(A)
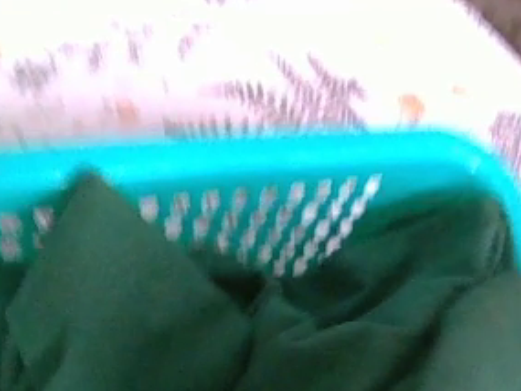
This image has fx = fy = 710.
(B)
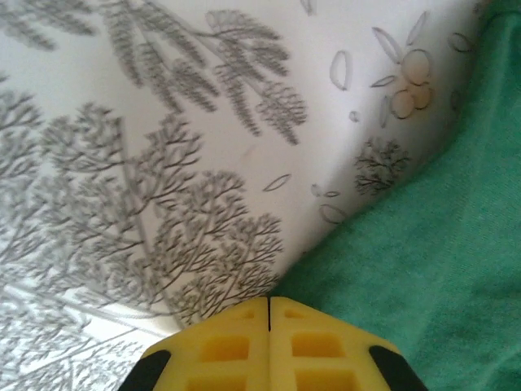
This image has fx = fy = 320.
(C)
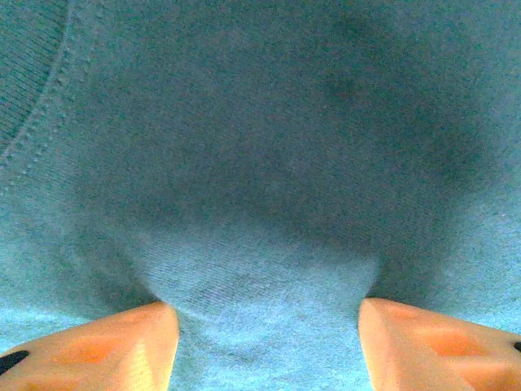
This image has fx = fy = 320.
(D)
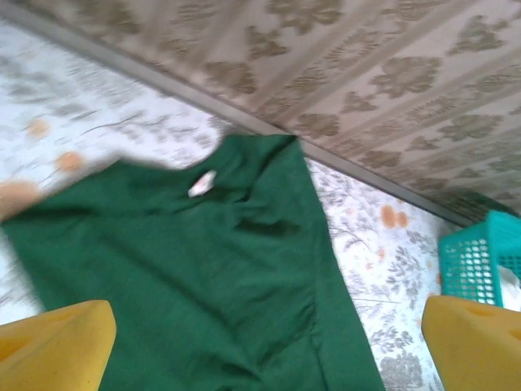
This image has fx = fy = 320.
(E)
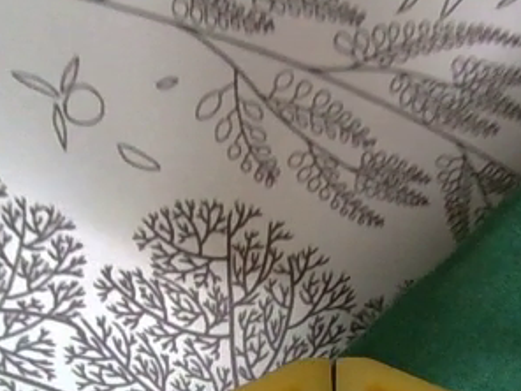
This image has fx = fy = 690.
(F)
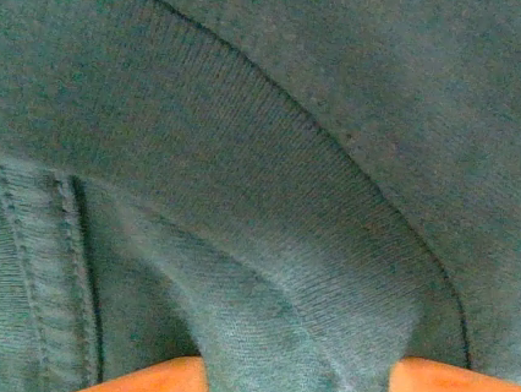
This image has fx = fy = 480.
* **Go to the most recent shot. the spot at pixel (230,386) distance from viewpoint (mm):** 90
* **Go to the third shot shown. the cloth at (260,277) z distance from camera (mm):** 82
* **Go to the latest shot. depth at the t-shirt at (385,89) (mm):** 69
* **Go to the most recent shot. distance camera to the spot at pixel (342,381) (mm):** 87
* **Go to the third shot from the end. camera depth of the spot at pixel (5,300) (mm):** 239
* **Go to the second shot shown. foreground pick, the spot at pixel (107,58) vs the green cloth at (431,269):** spot at pixel (107,58)
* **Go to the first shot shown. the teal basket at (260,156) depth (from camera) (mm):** 235
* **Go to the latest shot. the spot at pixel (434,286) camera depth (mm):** 81
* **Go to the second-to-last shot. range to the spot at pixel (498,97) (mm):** 103
